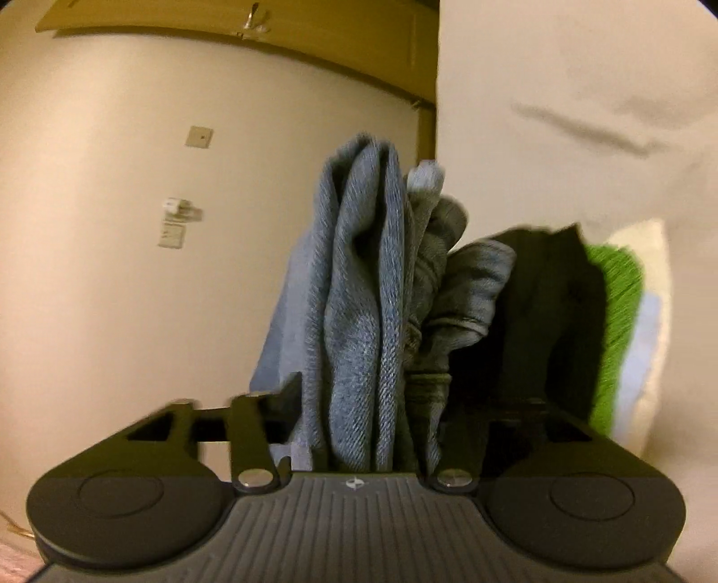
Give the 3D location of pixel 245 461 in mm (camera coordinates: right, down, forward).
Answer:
(-23, 32, 64)

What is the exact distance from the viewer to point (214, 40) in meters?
1.14

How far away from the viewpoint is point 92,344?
0.99 meters

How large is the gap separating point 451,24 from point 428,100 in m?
1.25

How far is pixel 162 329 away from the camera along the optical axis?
111.9 centimetres

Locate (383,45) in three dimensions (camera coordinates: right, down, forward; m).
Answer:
(0.147, -1.407, 1.398)

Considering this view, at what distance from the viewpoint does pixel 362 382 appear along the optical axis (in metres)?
0.08

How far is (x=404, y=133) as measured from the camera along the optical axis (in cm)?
157.7

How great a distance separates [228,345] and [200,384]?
0.623 ft

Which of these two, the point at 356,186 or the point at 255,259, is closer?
the point at 356,186

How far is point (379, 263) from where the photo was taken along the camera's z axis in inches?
3.42

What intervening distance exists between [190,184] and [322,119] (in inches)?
26.42

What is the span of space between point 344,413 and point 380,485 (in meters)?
0.03

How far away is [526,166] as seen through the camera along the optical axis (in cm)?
32.7

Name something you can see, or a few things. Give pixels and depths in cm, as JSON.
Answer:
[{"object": "white bed", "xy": [584, 90], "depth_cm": 23.7}]

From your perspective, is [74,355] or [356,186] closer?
[356,186]

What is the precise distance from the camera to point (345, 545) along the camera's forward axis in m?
0.04

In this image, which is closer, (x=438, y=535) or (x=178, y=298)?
(x=438, y=535)
